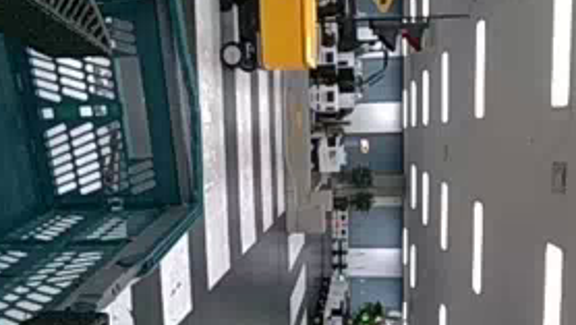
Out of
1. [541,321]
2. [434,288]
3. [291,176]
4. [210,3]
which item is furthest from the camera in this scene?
[434,288]

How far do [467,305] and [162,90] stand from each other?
714.3 cm

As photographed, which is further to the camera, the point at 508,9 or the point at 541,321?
the point at 508,9

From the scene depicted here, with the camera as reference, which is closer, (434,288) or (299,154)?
(299,154)

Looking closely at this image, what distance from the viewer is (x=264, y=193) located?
5.011 metres

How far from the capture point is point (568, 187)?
3.553 meters

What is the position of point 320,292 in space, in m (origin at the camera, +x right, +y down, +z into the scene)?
(0.810, 3.350, 11.370)

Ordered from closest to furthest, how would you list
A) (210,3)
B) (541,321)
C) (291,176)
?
(210,3) → (541,321) → (291,176)

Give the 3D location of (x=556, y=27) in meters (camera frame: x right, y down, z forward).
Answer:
(2.169, -1.089, 3.719)

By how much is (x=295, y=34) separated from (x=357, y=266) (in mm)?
11565

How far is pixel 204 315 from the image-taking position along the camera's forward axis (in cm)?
302.0

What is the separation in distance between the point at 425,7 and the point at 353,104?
2515mm

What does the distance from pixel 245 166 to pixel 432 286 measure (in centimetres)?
665.3

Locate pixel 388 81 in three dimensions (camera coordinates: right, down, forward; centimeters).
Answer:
(296.6, -238.8, 1354.4)

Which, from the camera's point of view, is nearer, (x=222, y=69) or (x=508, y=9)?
(x=222, y=69)

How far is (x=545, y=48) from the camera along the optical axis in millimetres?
3999

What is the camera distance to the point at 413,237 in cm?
1217.6

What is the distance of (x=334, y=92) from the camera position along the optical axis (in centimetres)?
897.6

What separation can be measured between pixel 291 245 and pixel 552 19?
4490 mm

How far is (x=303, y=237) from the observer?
8.435 m

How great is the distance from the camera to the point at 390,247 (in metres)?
13.728

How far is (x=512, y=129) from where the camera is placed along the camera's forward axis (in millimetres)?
4815

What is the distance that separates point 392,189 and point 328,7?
22.554ft
